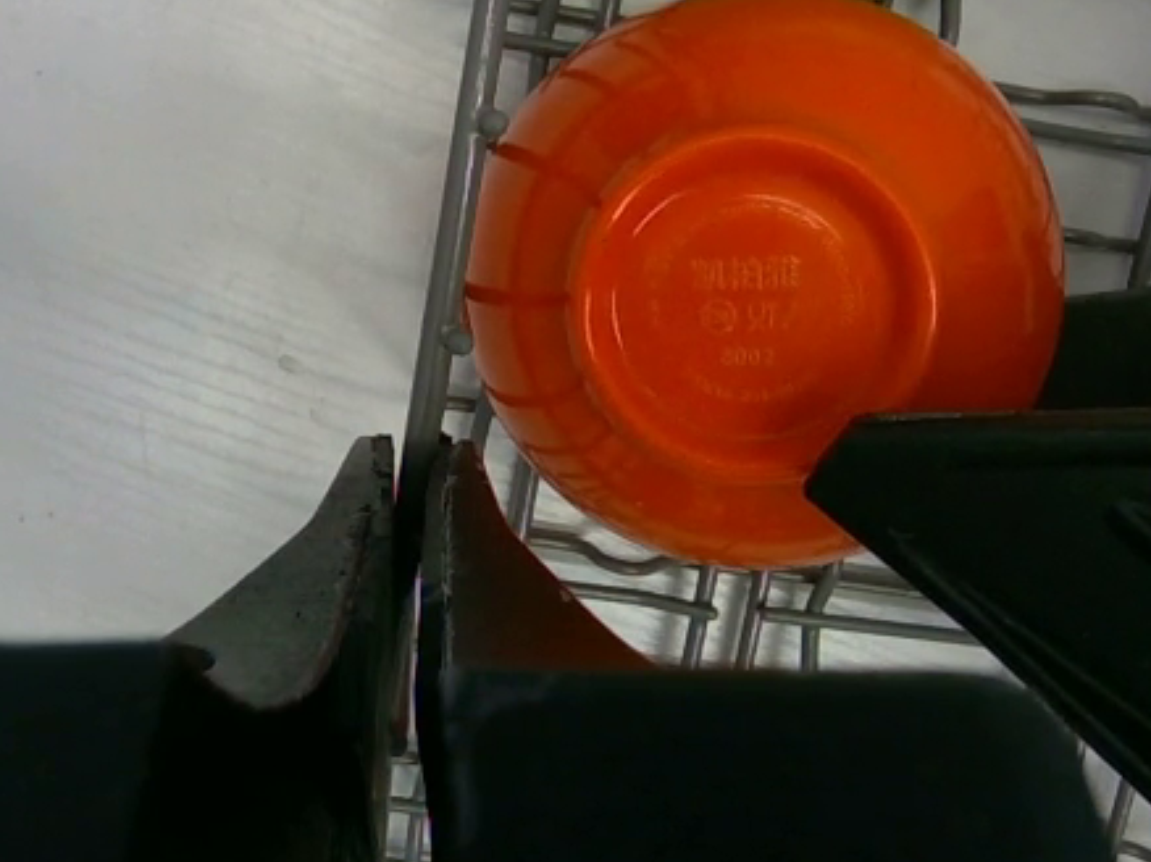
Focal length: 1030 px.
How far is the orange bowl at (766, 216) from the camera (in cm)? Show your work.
True span ~ 9.2 cm
Edge pixels: (528, 457), (981, 78)
Span in the image = sqrt((981 - 528)**2 + (457 - 78)**2) = 591 px
Distance = focal length * true span / span in the image = 1030 * 9.2 / 591 = 16.0 cm
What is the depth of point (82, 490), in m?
0.231
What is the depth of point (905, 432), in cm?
13.1
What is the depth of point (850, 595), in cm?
23.5
